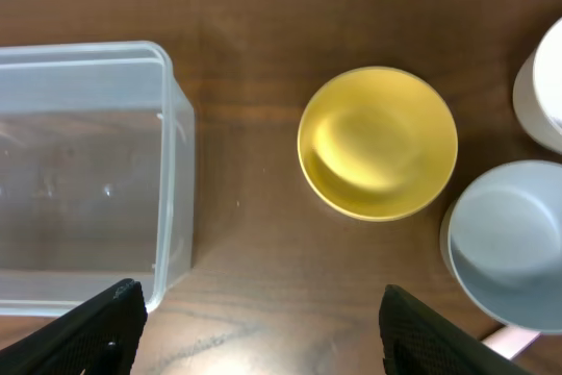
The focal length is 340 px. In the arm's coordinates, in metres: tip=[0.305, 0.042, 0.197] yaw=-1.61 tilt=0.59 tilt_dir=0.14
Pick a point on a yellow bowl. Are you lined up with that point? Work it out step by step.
Yellow bowl: at (377, 135)
Where the gripper would land: (285, 259)
Error right in the image: about 0.082 m
Error up in the image: about 0.109 m
Image right, in the arm's axes = (cos(yaw), sin(yaw)) = (cos(-1.61), sin(-1.61)) = (-0.039, -0.999)
Image up, in the arm's axes = (-sin(yaw), cos(yaw)) = (0.999, -0.039)
Move = error right * image right + error up * image up = 0.082 * (-0.039, -0.999) + 0.109 * (0.999, -0.039) = (0.106, -0.086) m
New position = tip + move = (0.305, 0.042) + (0.106, -0.086) = (0.411, -0.044) m
Length of the move = sqrt(0.106^2 + (-0.086)^2) = 0.136 m
Lined up (within 0.02 m)? 0.136 >= 0.02, so no
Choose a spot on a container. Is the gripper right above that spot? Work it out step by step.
Container: at (62, 168)
Where the gripper would land: (285, 259)
Error right in the image: about -0.219 m
Error up in the image: about 0.086 m
Image right, in the arm's axes = (cos(yaw), sin(yaw)) = (cos(-1.61), sin(-1.61)) = (-0.039, -0.999)
Image up, in the arm's axes = (-sin(yaw), cos(yaw)) = (0.999, -0.039)
Move = error right * image right + error up * image up = -0.219 * (-0.039, -0.999) + 0.086 * (0.999, -0.039) = (0.094, 0.215) m
New position = tip + move = (0.305, 0.042) + (0.094, 0.215) = (0.399, 0.257) m
Length of the move = sqrt(0.094^2 + 0.215^2) = 0.235 m
Lined up (within 0.02 m)? 0.235 >= 0.02, so no
